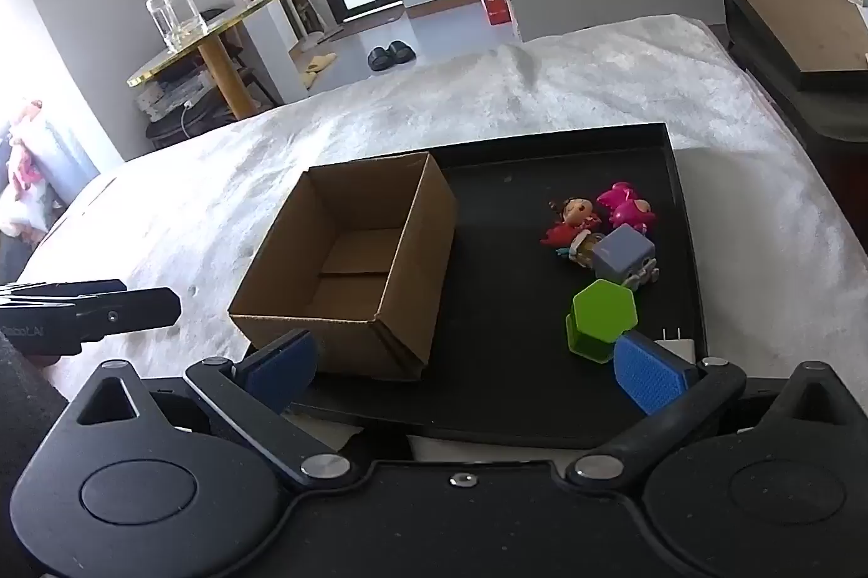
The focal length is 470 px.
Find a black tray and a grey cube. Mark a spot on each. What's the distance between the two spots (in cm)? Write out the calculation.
Black tray: pixel (501, 380), depth ≈ 35.7 cm
Grey cube: pixel (622, 256), depth ≈ 35.9 cm
Offset across the image ≈ 13.9 cm
Depth offset = 35.9 - 35.7 = 0.2 cm
Straight-line distance = √(offset across the image² + depth offset²) = √(13.9² + 0.2²) = 13.9 cm
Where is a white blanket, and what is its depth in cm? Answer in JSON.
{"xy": [792, 289], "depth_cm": 31.6}
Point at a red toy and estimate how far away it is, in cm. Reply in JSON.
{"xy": [625, 208], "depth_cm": 41.1}
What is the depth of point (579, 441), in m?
0.29
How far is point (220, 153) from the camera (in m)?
0.93
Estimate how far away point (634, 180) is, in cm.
47.3
